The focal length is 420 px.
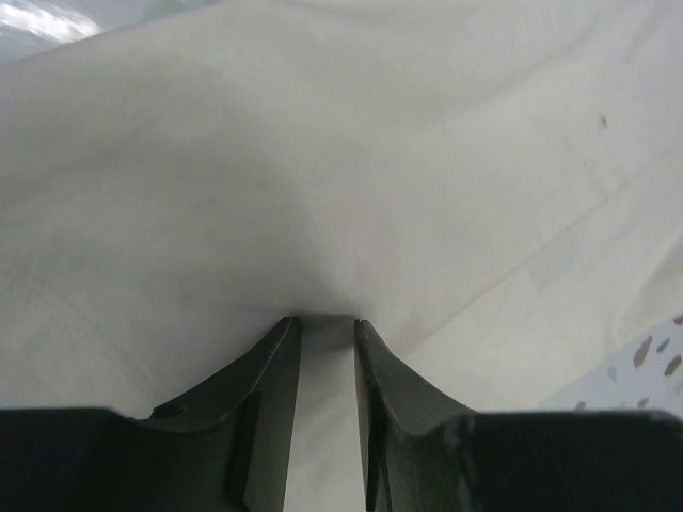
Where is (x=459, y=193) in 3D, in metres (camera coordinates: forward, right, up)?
(0.161, 0.043, 0.025)

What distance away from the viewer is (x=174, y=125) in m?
0.12

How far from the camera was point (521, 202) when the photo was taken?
0.17 meters

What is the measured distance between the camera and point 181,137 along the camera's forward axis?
0.12m

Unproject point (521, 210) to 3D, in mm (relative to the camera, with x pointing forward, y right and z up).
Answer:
(175, 73, 21)

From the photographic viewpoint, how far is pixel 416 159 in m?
0.15

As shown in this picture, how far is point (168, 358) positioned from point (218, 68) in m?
0.09

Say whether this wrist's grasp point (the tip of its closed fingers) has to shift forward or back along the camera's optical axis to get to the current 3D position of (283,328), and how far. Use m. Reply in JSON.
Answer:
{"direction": "back", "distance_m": 0.018}

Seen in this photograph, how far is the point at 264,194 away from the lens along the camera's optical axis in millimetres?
132

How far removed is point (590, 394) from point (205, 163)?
24.0 cm

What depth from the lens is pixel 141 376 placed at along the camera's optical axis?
0.443 ft

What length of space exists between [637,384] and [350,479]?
0.19m

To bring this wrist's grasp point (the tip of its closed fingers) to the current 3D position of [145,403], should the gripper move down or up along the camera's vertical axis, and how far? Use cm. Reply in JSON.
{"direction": "down", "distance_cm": 2.4}

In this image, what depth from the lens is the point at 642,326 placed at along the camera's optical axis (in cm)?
23.7

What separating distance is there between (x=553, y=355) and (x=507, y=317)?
0.05 metres

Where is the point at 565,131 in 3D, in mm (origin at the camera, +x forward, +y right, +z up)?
(171, 90, 53)

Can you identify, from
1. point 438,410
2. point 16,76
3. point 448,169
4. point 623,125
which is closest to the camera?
point 438,410

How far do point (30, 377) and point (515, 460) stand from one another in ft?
0.47

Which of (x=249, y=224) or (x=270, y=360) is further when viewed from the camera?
(x=249, y=224)

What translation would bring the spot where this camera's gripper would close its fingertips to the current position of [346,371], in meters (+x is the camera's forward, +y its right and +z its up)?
(0.017, 0.007, -0.020)

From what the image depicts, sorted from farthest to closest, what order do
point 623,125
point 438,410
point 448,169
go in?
point 623,125, point 448,169, point 438,410

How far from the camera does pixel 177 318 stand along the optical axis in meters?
0.13

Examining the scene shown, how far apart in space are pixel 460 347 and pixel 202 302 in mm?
113

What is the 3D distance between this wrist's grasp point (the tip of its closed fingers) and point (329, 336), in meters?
0.01

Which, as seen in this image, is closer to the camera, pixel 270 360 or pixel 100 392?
pixel 270 360

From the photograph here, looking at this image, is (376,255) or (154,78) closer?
(154,78)

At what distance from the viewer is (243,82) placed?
0.12 metres
